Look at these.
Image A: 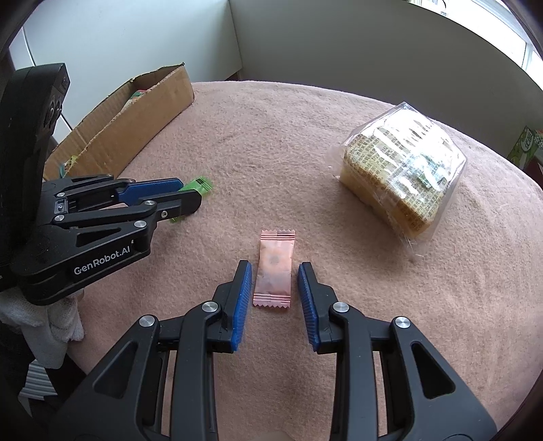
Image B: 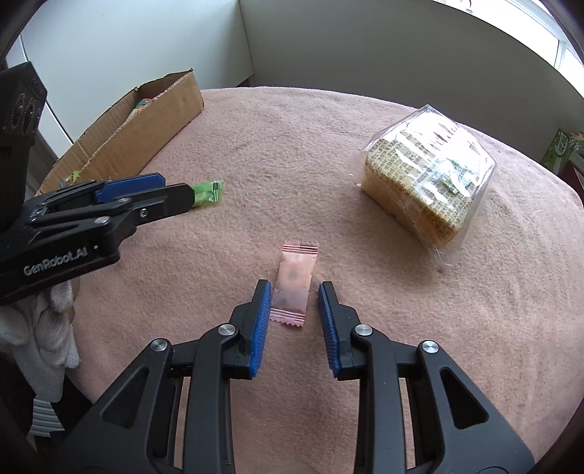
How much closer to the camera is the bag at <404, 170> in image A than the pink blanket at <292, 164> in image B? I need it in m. 0.066 metres
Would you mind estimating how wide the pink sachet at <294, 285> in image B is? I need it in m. Approx. 0.019 metres
